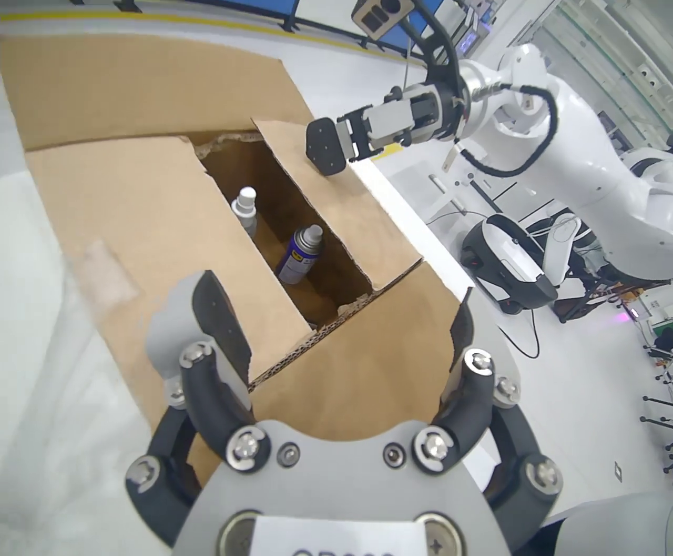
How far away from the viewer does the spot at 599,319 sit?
105.8 in
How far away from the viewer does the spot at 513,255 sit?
62.6 in
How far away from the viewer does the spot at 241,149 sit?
11.1 in
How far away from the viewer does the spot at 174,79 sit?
9.2 in
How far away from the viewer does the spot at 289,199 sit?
13.8 in
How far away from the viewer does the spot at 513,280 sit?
63.2 in
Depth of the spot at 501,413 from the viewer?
3.0 in
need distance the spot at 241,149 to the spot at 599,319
155.0 in
